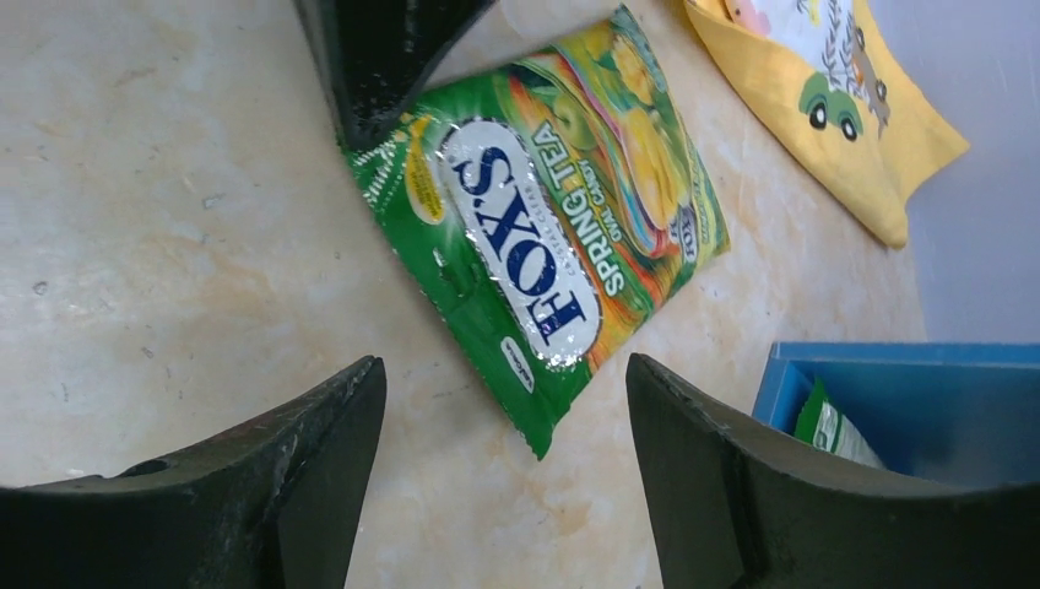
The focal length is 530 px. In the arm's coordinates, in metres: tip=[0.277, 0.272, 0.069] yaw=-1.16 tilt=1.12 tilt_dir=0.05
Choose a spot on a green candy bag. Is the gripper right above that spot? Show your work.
Green candy bag: pixel (540, 195)
Where the gripper would land: (417, 370)
Offset right in the image ≈ 0.032 m
Offset up in the image ≈ 0.064 m
Image right, in the arm's axes = (cos(yaw), sin(yaw)) = (cos(-1.16), sin(-1.16)) = (0.399, -0.917)
Image up, in the arm's axes = (-sin(yaw), cos(yaw)) = (0.917, 0.399)
Move = offset right · image right + offset up · image up = 0.032 · (0.399, -0.917) + 0.064 · (0.917, 0.399) = (0.071, -0.004) m
New position = tip + move = (0.277, 0.272) + (0.071, -0.004) = (0.348, 0.268) m
Distance to move = √(0.071² + (-0.004)²) = 0.071 m
Lined up (within 0.02 m)? 0.071 ≥ 0.02, so no
